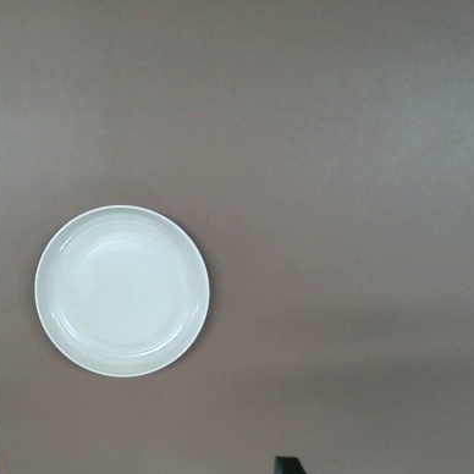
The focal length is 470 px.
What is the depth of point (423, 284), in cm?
55.6
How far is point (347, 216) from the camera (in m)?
0.543
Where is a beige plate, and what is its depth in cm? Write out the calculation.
Pixel: (121, 290)
Edges: (34, 291), (209, 291)
Span in pixels = 209 − 34 = 175 px
Actual span ≈ 19.8 cm
Depth = focal length × actual span ÷ span in pixels = 470 × 19.8 ÷ 175 = 53.2 cm
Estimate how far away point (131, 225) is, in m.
0.535
